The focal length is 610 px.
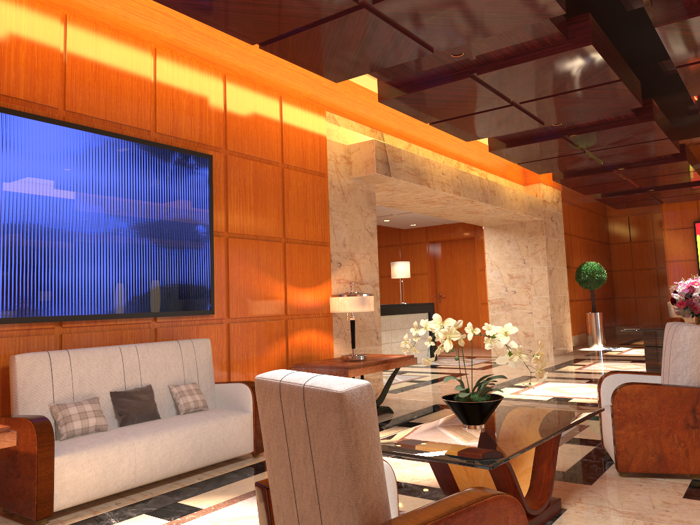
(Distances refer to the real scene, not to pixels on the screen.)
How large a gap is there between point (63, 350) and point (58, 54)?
2173mm

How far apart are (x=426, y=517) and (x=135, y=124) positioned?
422 centimetres

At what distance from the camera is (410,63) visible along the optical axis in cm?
562

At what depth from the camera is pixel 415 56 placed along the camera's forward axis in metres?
5.22

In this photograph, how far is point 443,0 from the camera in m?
4.27

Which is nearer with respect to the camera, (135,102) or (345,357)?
(135,102)

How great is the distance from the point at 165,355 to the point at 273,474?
2917 millimetres

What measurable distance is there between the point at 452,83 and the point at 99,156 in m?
3.30

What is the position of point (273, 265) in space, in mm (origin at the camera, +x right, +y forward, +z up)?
(-776, 6168, -278)

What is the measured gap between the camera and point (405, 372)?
10.2 metres

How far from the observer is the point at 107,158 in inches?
185

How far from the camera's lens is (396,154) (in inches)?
305

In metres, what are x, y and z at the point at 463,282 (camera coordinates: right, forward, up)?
(2.81, 15.04, -1.10)

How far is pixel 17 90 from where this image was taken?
4.23m

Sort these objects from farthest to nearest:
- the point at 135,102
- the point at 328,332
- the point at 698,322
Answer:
the point at 698,322, the point at 328,332, the point at 135,102

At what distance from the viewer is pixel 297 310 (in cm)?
640

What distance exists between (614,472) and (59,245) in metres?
4.13

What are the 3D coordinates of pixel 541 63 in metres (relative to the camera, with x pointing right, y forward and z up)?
(1.73, 5.50, 1.58)

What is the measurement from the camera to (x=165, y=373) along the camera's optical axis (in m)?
4.64

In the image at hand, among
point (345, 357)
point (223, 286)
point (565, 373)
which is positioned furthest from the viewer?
point (565, 373)

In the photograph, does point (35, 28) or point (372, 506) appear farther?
point (35, 28)

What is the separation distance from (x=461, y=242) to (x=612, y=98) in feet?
28.8

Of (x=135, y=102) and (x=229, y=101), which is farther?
(x=229, y=101)
